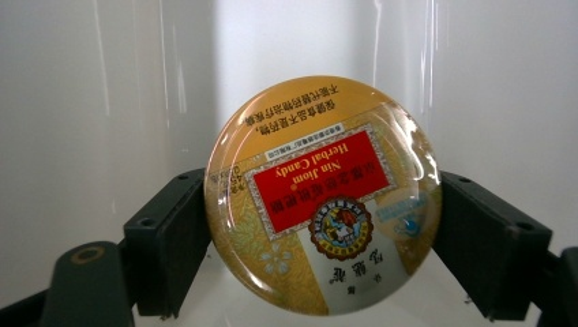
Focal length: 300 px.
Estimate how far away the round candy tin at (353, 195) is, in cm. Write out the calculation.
Physical size ≈ 6.7 cm
Edges: (206, 195), (440, 195)
Apparent size = 440 - 206 = 234 px
Depth = focal length * physical size / apparent size = 300 * 6.7 / 234 = 8.6 cm
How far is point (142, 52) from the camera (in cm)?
16.5
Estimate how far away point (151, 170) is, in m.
0.17
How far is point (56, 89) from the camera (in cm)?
16.5
